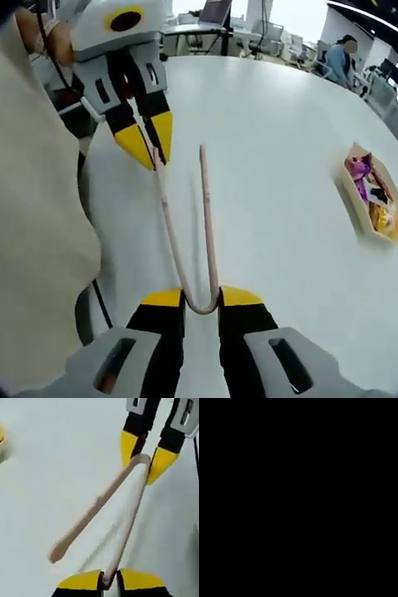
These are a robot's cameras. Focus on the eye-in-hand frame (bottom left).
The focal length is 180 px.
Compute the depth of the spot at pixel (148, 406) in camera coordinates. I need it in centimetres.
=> 16.7 centimeters
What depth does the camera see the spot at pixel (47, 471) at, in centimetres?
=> 26.9 centimeters
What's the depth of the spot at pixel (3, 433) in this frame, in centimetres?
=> 32.2 centimeters
